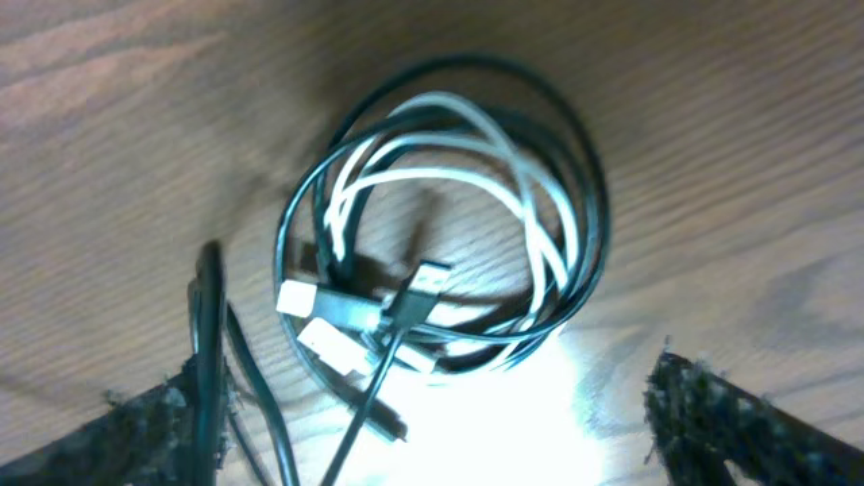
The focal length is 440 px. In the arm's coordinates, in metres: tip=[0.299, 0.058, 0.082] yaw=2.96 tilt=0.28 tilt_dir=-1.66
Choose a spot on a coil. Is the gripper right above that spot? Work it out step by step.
Coil: at (446, 231)
Spot straight below the gripper: (434, 293)
Offset right in the picture ≈ 0.005 m
Offset up in the picture ≈ 0.025 m
Picture right, in the arm's axes = (cos(yaw), sin(yaw)) = (cos(2.96), sin(2.96)) = (-0.984, 0.181)
Picture up, in the arm's axes = (-sin(yaw), cos(yaw)) = (-0.181, -0.984)
Move = offset right × picture right + offset up × picture up = 0.005 × (-0.984, 0.181) + 0.025 × (-0.181, -0.984) = (-0.009, -0.024) m
Target = tip + move = (0.299, 0.058) + (-0.009, -0.024) = (0.290, 0.034) m
Distance to move = √((-0.009)² + (-0.024)²) = 0.026 m
Lined up (within 0.02 m)? 0.026 ≥ 0.02, so no
